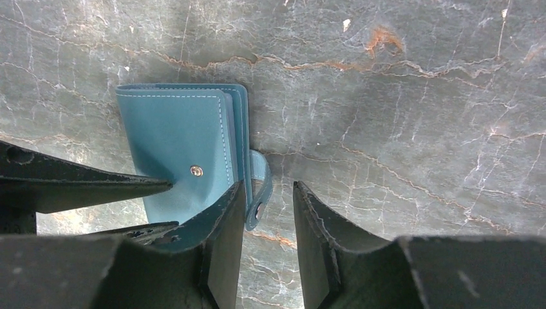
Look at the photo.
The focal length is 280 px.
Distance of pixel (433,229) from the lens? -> 18.4 centimetres
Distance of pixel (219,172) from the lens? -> 17.1 centimetres
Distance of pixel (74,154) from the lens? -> 20.9 centimetres
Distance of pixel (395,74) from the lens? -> 15.0 centimetres
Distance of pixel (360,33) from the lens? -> 14.5 centimetres
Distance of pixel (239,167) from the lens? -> 17.6 centimetres
